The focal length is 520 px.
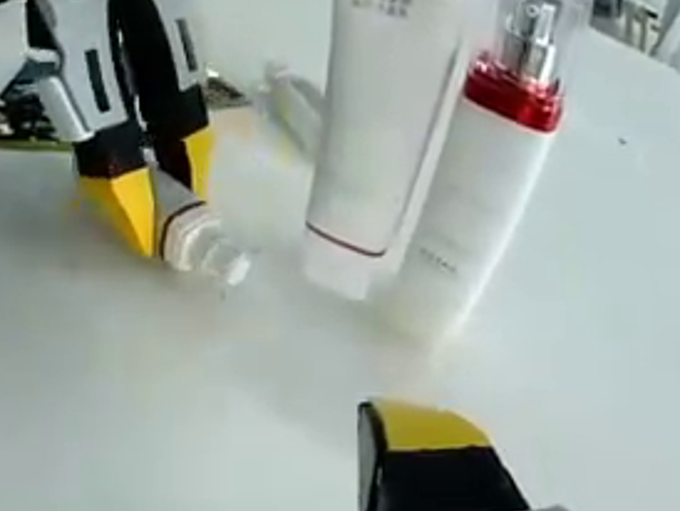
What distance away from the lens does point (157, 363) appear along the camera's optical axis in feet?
0.695

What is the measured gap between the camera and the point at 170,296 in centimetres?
24.1

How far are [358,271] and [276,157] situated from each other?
0.423ft

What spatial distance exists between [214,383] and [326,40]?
17.05 inches

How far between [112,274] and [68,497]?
0.387ft

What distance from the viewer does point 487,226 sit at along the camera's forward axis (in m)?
0.200

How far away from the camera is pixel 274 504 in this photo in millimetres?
180

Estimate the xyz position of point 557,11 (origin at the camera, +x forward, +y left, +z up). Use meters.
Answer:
(0.154, -0.080, 0.075)

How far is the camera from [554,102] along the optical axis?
17.0 centimetres

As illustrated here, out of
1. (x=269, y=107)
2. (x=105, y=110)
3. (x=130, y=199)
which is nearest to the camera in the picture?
(x=105, y=110)

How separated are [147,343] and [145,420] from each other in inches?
1.54

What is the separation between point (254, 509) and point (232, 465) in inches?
0.81

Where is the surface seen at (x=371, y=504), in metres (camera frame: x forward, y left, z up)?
(0.096, -0.010, -0.048)

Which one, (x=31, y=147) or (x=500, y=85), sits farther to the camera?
(x=31, y=147)

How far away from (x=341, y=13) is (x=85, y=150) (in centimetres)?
12.0

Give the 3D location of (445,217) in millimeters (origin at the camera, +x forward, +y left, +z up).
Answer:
(207, -43, 14)

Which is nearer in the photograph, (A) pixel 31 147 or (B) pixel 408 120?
(B) pixel 408 120

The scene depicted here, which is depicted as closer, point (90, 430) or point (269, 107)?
point (90, 430)

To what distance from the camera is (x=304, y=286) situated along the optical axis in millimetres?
266

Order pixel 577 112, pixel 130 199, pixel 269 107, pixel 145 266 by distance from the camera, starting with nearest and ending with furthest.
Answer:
pixel 130 199 < pixel 145 266 < pixel 269 107 < pixel 577 112

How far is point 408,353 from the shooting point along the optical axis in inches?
9.77

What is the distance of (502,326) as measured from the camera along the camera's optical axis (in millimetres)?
275

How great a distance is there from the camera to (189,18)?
22.9 centimetres
